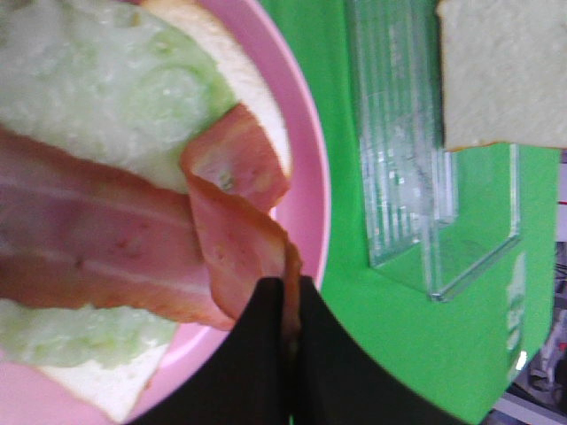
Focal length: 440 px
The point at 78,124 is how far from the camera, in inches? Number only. 5.2
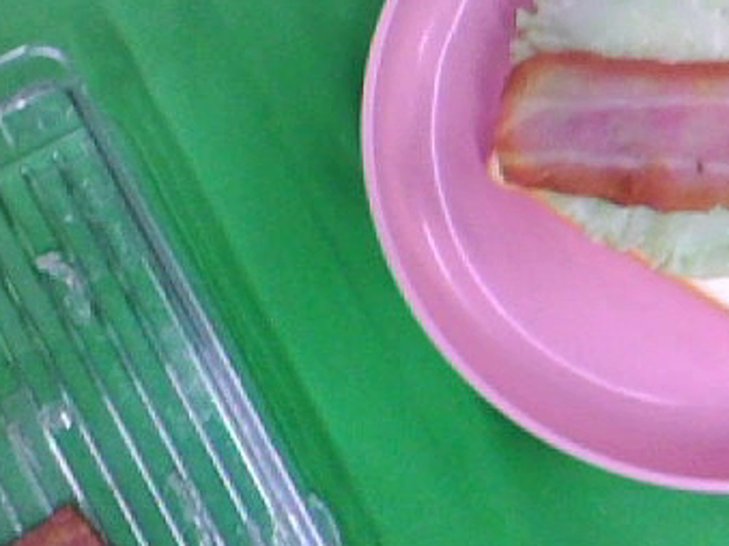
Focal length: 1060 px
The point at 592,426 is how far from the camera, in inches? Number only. 12.3
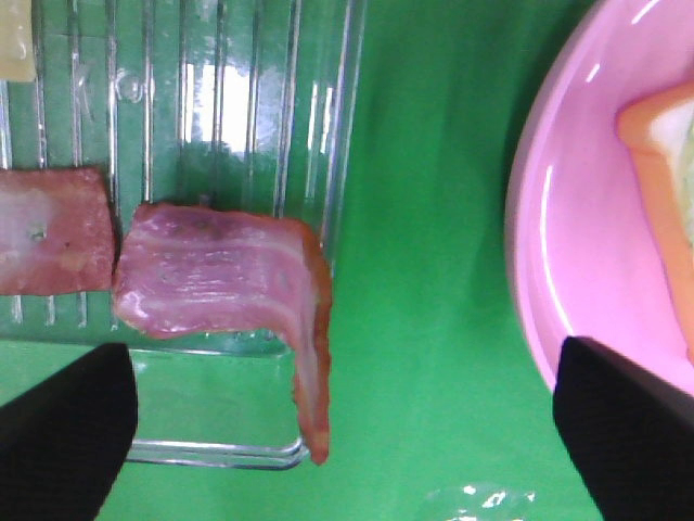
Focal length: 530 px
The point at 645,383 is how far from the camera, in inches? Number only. 3.7
